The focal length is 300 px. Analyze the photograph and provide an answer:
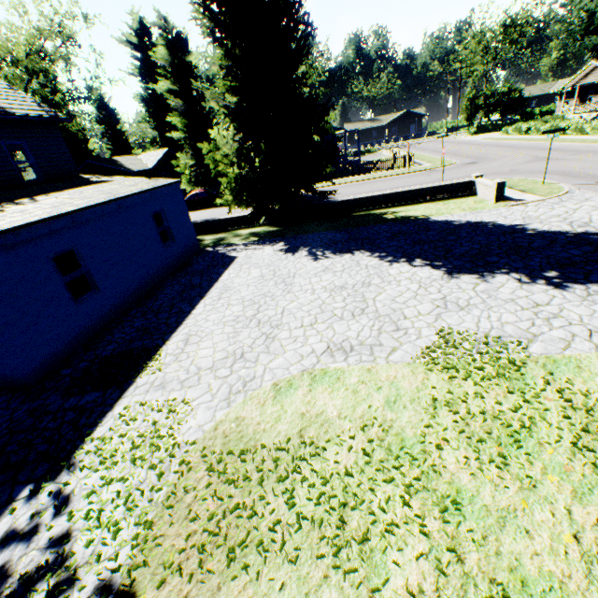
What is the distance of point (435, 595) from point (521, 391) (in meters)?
3.18

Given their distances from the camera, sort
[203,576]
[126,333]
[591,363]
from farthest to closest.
[126,333] → [591,363] → [203,576]

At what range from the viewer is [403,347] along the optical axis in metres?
6.20

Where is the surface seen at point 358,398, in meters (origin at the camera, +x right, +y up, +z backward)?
(1.03, -1.73, -5.21)

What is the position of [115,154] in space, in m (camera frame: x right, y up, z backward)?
(-33.20, 26.10, -54.06)

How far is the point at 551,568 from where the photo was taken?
2.93 m

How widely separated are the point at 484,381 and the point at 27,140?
60.0ft

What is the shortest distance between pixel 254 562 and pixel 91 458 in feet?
11.1

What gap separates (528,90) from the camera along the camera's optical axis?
2963 inches

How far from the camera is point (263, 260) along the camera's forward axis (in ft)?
41.2

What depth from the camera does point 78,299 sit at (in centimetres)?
902

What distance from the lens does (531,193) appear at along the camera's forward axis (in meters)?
14.2

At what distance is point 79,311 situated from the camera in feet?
28.5

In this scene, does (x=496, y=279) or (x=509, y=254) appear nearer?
(x=496, y=279)

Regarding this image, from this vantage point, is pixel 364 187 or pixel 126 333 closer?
pixel 126 333

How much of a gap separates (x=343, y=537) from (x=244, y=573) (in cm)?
116

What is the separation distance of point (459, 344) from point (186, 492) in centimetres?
540

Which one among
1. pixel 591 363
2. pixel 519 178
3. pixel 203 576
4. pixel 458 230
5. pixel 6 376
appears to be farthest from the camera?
pixel 519 178

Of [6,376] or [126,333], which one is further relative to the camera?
[126,333]

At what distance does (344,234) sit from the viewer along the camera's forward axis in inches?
543

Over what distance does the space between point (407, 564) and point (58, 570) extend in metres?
4.14

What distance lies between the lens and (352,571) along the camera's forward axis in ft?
10.3

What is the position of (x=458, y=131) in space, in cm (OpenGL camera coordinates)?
(3626, 3818, -6806)
